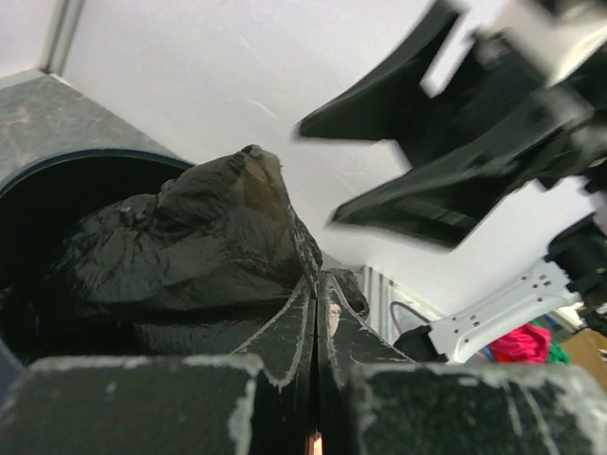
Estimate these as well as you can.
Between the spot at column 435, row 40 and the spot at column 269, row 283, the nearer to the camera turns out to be the spot at column 269, row 283.
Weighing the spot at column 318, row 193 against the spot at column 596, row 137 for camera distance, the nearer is the spot at column 596, row 137.
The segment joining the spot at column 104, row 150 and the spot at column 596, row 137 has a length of 0.342 m.
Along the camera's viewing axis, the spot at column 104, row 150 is 0.301 m out.
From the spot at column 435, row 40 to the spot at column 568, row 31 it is 0.070 m.
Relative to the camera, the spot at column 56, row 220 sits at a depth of 0.297 m.
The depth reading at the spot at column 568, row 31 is 0.205 m.
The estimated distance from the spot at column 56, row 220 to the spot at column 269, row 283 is 0.198 m.
